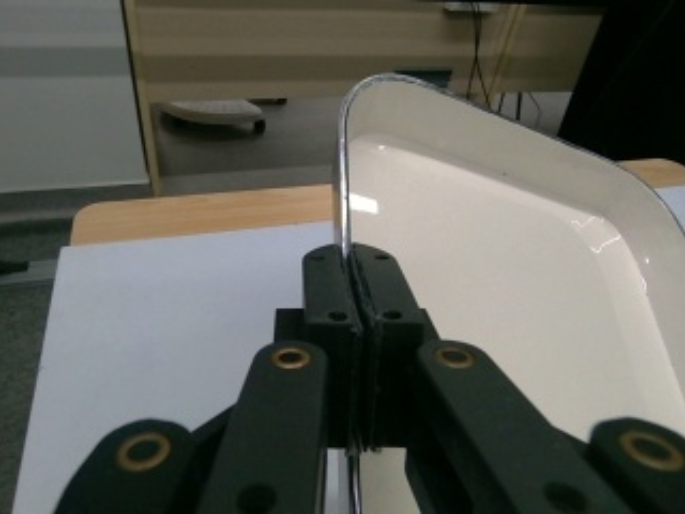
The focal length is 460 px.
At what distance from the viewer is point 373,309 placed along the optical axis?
8.5 cm

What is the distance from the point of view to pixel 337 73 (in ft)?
4.654

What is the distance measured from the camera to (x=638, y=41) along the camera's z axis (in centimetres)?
125.9

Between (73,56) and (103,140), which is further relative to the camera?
(103,140)

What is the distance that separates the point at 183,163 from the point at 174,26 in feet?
1.789

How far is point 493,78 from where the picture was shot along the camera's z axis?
5.292 feet

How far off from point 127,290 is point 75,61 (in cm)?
106.7

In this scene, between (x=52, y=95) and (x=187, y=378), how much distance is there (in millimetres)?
1183

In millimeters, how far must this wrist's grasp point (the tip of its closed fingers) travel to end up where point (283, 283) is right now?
257

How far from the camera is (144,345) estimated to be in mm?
299

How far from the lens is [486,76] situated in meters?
1.604

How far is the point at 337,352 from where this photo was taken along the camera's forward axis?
80mm

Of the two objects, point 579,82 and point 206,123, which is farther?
point 206,123

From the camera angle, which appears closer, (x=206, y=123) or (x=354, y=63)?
(x=354, y=63)

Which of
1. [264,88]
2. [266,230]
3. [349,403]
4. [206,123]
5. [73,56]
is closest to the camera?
[349,403]

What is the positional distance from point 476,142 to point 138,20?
1.219m

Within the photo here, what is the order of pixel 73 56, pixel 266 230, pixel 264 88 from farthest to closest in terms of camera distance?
pixel 264 88 > pixel 73 56 > pixel 266 230

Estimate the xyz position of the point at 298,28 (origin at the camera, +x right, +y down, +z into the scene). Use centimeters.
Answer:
(-12.5, -64.0, 128.8)

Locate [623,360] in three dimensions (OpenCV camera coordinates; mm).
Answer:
(111, 41, 194)

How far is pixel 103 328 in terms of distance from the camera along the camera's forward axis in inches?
12.00

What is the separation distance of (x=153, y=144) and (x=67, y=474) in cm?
125.9

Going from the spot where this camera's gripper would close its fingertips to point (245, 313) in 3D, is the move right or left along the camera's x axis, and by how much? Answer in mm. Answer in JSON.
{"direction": "left", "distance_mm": 71}

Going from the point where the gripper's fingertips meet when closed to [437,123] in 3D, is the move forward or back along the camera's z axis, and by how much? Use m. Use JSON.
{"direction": "forward", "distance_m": 0.095}

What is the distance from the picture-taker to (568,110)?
1449 mm

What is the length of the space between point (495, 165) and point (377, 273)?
14.4 cm

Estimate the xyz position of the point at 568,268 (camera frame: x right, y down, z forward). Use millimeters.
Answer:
(97, 5, 210)

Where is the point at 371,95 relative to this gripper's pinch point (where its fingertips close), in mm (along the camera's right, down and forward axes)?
(12, -73, 80)
